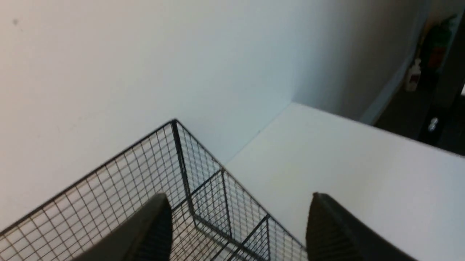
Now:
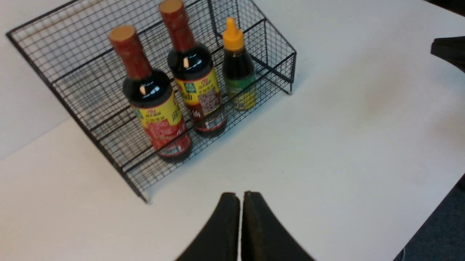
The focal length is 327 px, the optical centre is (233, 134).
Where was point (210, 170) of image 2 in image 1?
out of view
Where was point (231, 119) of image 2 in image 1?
out of view
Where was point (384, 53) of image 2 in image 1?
[400, 220]
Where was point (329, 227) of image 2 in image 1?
out of view
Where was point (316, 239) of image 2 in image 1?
out of view
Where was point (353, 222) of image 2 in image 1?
out of view
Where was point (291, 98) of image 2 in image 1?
out of view
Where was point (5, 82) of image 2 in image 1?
out of view
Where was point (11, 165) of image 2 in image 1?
out of view
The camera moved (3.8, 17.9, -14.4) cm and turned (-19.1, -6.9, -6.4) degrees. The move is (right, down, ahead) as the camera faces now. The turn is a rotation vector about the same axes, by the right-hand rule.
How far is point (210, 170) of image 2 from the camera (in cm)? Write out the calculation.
Match in image 1: out of view, so can't triangulate
Depth ≈ 59.0 cm
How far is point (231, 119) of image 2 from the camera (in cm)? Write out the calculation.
Match in image 1: out of view, so can't triangulate
Depth ≈ 65.3 cm
